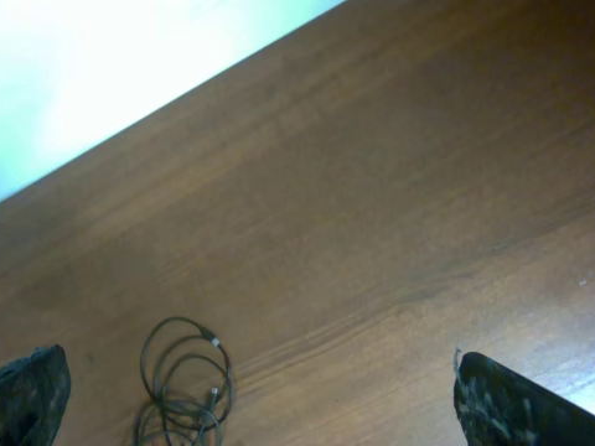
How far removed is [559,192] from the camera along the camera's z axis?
500 mm

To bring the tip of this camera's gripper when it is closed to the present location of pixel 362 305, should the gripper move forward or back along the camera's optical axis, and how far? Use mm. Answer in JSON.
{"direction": "forward", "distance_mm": 398}

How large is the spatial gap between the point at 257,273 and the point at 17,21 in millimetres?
379

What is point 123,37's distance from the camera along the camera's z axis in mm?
461

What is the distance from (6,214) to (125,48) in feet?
1.083

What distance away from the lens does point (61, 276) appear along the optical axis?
0.548 meters

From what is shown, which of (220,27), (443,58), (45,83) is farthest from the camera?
(443,58)

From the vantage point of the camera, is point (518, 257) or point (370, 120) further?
point (370, 120)

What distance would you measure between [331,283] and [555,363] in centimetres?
25.5

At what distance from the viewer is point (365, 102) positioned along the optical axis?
0.558 metres

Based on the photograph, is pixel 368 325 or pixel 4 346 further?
pixel 4 346

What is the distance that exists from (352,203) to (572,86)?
12.26 inches

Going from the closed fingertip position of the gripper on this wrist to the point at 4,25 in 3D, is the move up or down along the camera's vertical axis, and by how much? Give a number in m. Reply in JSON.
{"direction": "up", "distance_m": 0.233}

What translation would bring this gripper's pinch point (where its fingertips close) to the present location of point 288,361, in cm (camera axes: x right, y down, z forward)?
(-0.4, 13.3, 39.2)

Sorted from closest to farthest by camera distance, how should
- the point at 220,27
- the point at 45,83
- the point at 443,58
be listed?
1. the point at 45,83
2. the point at 220,27
3. the point at 443,58

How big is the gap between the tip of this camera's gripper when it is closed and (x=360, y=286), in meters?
0.415

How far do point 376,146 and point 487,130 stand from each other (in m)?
0.139

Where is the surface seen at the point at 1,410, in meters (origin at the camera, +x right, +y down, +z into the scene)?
(-0.053, 0.034, 0.067)

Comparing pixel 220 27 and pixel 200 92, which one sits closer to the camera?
pixel 220 27

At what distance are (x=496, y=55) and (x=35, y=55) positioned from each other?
1.873 ft

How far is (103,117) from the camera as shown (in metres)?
0.552

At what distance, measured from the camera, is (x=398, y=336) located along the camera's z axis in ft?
1.575

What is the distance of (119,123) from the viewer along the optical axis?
0.582m

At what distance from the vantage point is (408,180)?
52.4 centimetres

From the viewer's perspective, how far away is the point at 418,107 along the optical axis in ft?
1.796

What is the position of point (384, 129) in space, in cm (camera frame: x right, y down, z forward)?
(11.5, -12.4, 54.5)

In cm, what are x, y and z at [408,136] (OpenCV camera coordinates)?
(14.4, -11.3, 53.9)
